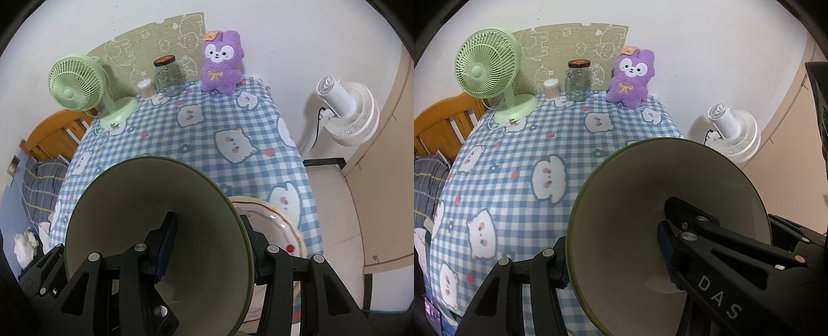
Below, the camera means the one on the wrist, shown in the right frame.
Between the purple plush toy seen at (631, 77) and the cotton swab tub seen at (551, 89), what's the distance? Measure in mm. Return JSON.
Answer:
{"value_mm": 266}
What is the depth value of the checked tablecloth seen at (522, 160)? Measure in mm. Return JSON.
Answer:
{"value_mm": 310}
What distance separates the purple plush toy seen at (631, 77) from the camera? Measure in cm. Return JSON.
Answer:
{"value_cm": 42.2}
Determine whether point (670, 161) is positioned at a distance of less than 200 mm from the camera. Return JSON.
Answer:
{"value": true}
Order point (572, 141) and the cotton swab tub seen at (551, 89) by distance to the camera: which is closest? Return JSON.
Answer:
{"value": "point (572, 141)"}
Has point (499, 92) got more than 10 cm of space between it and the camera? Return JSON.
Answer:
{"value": true}
